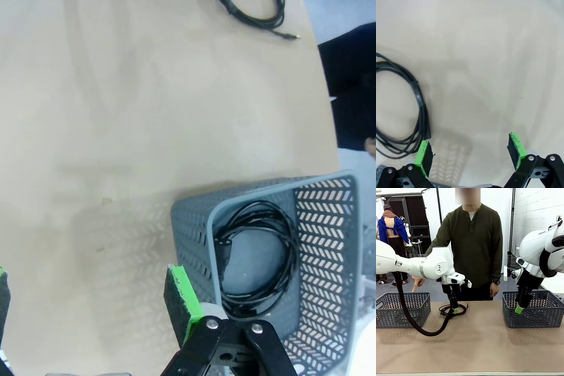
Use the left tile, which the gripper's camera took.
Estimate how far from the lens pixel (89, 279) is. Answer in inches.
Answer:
Its depth is about 12 inches.
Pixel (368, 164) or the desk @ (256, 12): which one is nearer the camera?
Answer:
Pretty sure it's the desk @ (256, 12).
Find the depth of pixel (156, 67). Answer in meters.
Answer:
It's 0.34 meters away.
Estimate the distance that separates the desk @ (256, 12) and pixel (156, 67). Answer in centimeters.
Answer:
Just about 16 centimeters.
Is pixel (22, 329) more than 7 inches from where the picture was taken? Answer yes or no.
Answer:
yes
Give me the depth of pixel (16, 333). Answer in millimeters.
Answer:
It's about 280 millimeters away.
